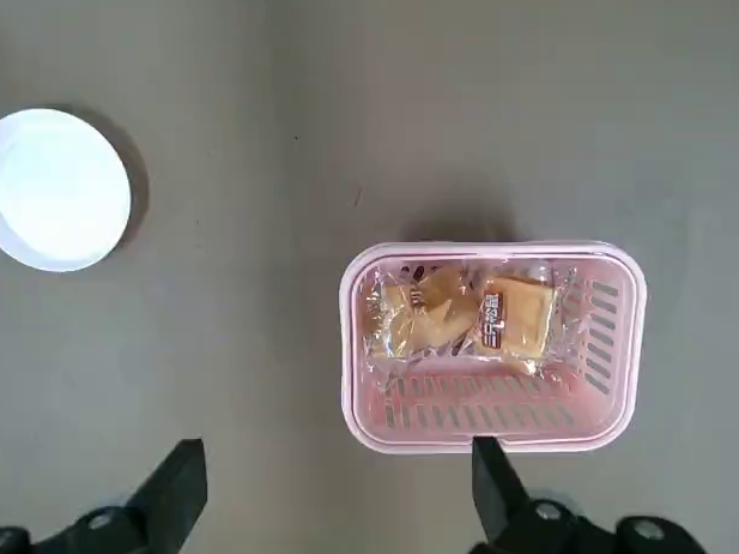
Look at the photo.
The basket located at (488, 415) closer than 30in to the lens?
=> yes
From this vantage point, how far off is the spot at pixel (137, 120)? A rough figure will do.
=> around 21in
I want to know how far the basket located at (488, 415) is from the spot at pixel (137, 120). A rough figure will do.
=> around 20in
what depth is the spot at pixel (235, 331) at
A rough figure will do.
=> around 23in
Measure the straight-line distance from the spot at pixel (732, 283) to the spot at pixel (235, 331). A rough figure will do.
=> around 24in
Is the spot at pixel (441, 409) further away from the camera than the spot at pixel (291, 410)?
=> no
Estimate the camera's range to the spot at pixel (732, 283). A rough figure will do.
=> around 22in
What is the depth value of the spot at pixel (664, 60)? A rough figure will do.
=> around 20in
